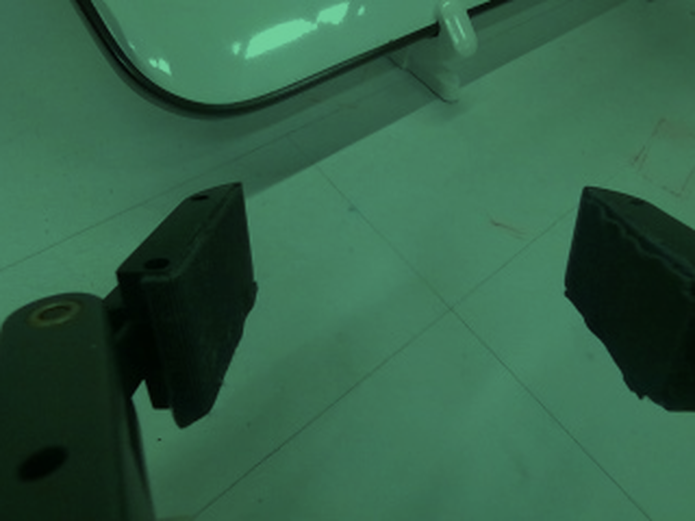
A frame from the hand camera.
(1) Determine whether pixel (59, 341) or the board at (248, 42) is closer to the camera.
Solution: pixel (59, 341)
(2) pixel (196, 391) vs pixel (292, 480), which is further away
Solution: pixel (292, 480)
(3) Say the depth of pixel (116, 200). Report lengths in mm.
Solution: 163 millimeters
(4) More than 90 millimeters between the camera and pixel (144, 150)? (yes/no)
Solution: yes
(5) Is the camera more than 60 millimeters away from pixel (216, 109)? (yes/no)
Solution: yes
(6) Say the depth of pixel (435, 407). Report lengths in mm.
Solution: 134 millimeters
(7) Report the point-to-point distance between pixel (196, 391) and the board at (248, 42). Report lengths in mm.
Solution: 111 millimeters
